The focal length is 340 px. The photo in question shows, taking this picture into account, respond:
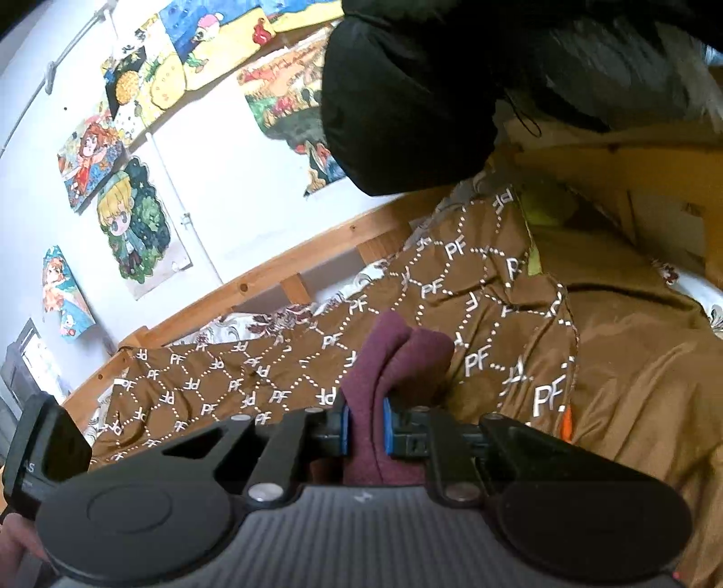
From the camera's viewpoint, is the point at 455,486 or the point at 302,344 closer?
the point at 455,486

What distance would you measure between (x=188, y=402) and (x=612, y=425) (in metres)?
0.663

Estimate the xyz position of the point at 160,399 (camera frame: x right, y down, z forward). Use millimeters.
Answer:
(-410, 172, 564)

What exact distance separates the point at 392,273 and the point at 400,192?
0.141 metres

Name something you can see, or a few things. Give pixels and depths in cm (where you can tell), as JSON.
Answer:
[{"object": "black jacket", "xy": [406, 91], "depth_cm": 31.7}, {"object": "wooden bed rail", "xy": [270, 281], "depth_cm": 73.0}, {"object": "maroon garment", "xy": [398, 357]}]

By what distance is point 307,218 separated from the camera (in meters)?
0.739

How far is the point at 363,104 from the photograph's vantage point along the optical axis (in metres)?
0.350

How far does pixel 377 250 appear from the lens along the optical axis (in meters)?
0.691

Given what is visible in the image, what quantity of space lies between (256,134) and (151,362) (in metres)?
0.569

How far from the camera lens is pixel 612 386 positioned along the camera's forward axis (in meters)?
0.178

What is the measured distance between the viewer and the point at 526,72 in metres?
0.252

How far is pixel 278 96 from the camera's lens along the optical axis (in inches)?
24.72

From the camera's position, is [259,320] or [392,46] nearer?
[392,46]

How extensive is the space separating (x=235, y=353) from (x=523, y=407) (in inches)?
22.55

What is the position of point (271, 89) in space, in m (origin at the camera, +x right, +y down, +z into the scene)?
(-0.216, -0.515, 0.621)

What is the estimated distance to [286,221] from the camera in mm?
744

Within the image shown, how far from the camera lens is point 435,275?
0.464 meters

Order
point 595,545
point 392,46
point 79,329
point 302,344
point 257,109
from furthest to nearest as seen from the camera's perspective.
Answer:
point 79,329
point 257,109
point 302,344
point 392,46
point 595,545
